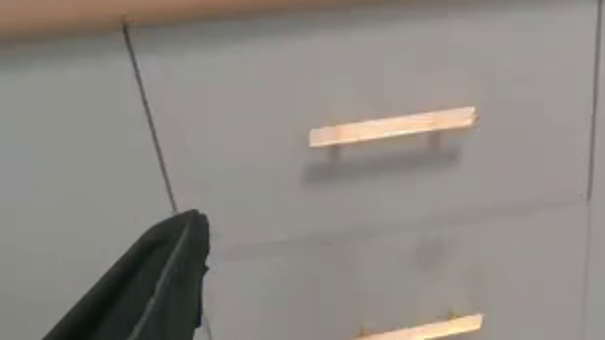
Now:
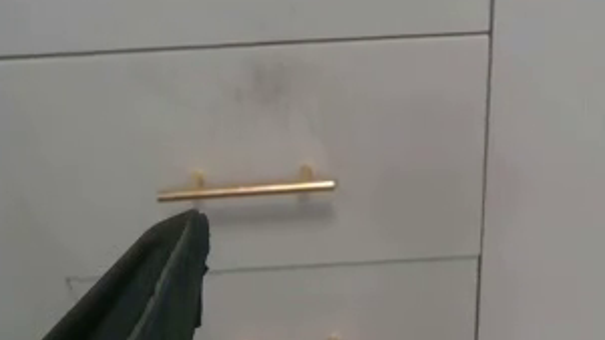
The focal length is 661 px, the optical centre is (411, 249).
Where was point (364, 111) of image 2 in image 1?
[498, 264]
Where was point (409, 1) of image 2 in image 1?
[534, 182]
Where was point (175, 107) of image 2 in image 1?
[358, 278]
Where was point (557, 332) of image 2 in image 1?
out of view
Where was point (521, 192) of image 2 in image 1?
out of view
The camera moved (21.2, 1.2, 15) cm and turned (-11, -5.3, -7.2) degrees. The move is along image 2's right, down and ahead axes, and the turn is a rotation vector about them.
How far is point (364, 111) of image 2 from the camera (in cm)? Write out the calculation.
Same point in image 1: (498, 264)
Lens distortion: small
With the camera's turn undone = (498, 264) rotated by (11, 5.3, 7.2) degrees = (568, 151)
Disparity in x = 568 − 364 = 204 px
Pixels from centre = 568 − 411 = 157 px
Depth = (focal length × move right − pixels from centre × move ahead) ÷ disparity = (661 × 21.2 − 157 × 15) ÷ 204 = (14013.2 − 2355) ÷ 204 = 11658.2 ÷ 204 = 57.1 cm
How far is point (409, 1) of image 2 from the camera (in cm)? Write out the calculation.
Same point in image 1: (534, 182)
Lens distortion: small
With the camera's turn undone = (534, 182) rotated by (11, 5.3, 7.2) degrees = (621, 68)
Disparity in x = 621 − 409 = 212 px
Pixels from centre = 621 − 411 = 210 px
Depth = (focal length × move right − pixels from centre × move ahead) ÷ disparity = (661 × 21.2 − 210 × 15) ÷ 212 = (14013.2 − 3150) ÷ 212 = 10863.2 ÷ 212 = 51.2 cm
